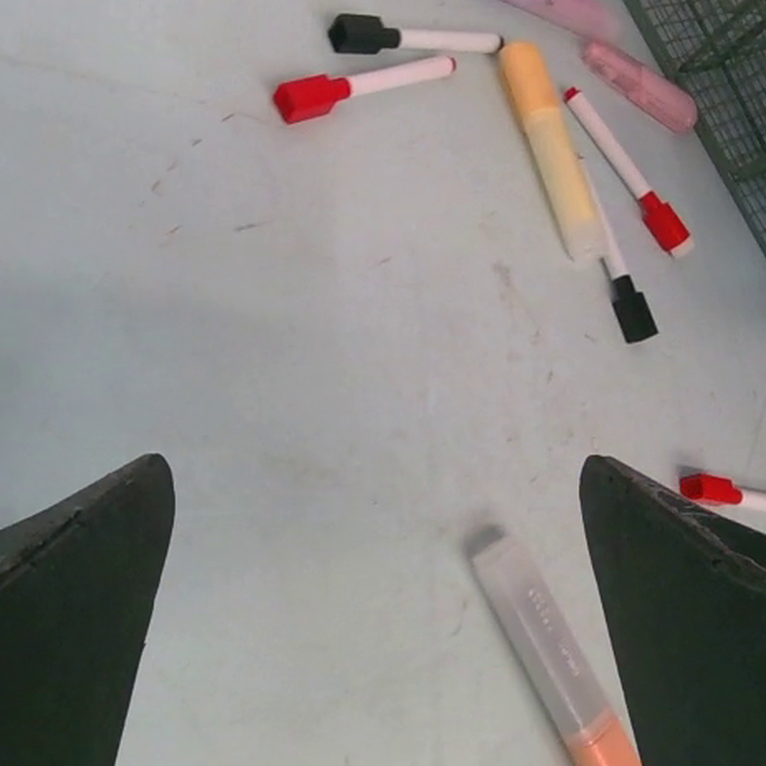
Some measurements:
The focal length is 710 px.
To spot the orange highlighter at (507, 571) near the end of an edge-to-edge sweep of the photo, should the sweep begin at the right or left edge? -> left
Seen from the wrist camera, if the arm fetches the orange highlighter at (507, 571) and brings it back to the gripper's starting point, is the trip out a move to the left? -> no
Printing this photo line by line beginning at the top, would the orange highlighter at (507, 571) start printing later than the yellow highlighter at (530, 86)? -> yes
